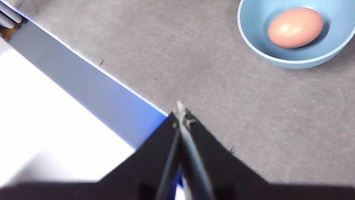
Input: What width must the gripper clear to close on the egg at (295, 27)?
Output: ~58 mm
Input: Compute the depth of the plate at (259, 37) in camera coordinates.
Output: ~378 mm
